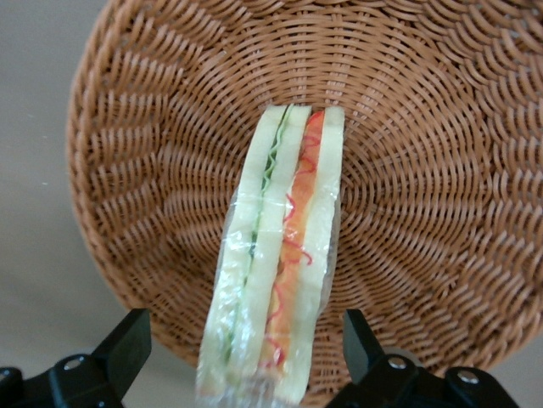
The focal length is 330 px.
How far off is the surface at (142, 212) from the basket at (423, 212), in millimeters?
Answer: distance from the basket at (423, 212) to the surface at (142, 212) is roughly 190 mm
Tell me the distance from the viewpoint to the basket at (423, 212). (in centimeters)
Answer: The basket at (423, 212) sits 21.2 cm from the camera.
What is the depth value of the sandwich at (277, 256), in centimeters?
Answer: The sandwich at (277, 256) is at a depth of 15.2 cm.
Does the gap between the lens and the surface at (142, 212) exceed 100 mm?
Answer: Yes.
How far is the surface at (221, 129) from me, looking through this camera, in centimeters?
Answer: Seen from the camera, the surface at (221, 129) lies at a depth of 21.0 cm.
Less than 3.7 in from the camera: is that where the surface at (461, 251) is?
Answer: No.
